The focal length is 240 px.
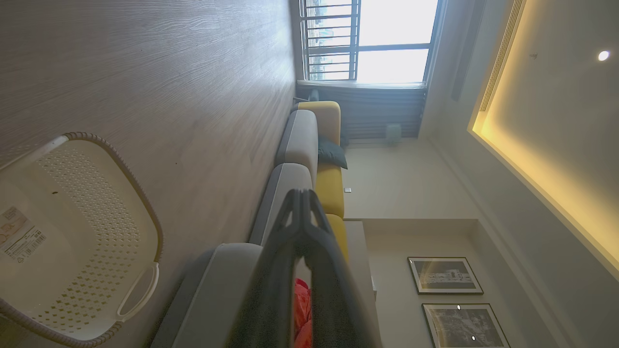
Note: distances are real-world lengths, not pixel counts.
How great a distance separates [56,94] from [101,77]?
0.114 metres

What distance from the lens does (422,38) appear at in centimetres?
387.1

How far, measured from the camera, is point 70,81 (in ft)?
1.467

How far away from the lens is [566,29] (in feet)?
6.911

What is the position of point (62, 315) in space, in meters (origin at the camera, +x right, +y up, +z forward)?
(-0.403, -0.245, 0.363)

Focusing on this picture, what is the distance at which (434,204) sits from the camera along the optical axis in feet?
9.738

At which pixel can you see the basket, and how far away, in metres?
(73,242), 0.435 metres

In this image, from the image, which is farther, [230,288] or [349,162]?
[349,162]

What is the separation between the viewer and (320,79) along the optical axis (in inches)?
158.85

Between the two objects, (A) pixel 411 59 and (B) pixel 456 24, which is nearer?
(B) pixel 456 24

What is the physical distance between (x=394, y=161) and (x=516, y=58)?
77.58 inches

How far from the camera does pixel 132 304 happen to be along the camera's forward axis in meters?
0.402

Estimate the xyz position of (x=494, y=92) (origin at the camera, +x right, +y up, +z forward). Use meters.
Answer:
(2.530, 1.005, 3.105)

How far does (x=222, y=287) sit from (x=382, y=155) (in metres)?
3.634

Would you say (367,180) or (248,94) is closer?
(248,94)

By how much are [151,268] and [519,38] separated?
156.45 inches

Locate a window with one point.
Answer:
(382, 38)

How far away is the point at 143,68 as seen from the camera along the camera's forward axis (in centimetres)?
64.0

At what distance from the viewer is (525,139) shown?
2.671 metres
